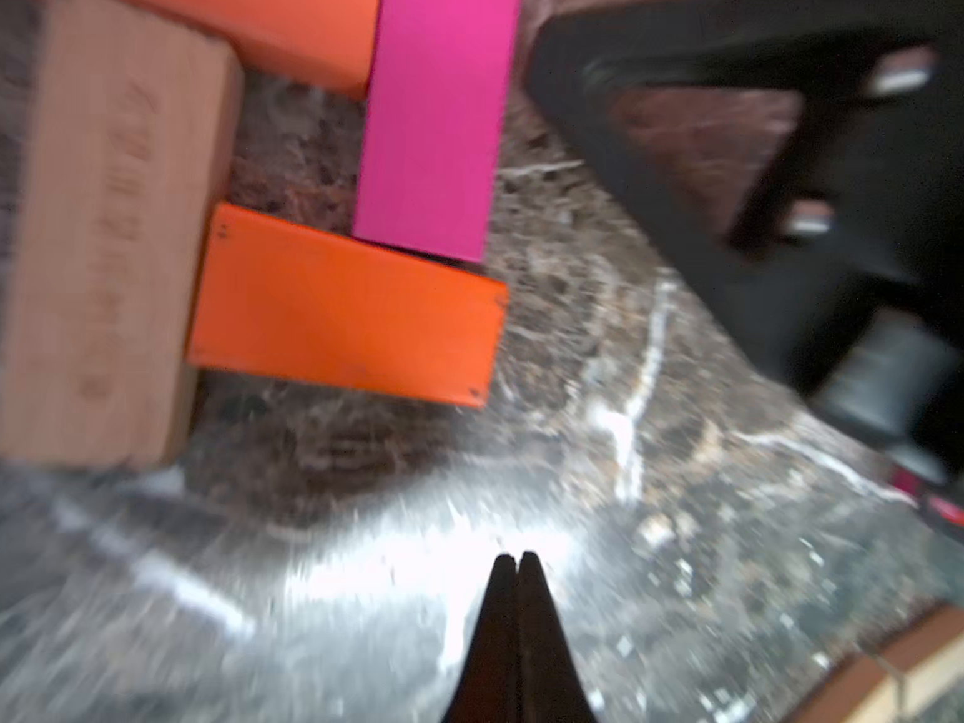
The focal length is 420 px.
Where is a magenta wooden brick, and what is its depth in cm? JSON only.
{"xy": [439, 109], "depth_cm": 8.9}
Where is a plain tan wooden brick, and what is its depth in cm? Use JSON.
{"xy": [102, 234], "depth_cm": 7.1}
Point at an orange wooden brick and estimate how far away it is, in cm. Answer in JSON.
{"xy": [236, 19], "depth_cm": 7.5}
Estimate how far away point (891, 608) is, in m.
0.223
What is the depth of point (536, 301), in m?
0.120
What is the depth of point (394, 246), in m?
0.091
